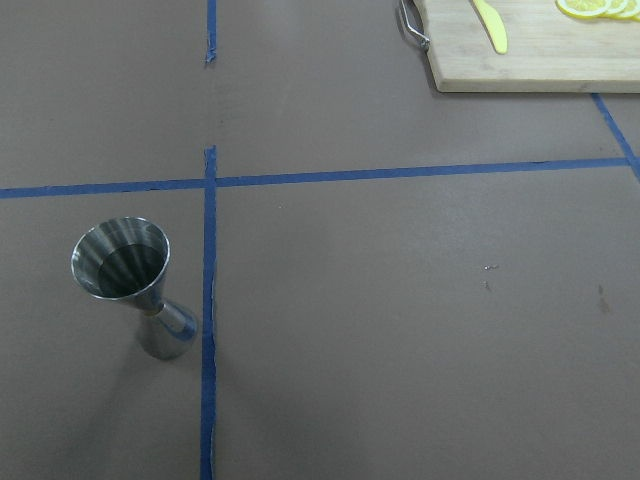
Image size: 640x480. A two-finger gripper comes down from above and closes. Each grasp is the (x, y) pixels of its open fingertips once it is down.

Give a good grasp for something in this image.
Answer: [[77, 315], [192, 247]]

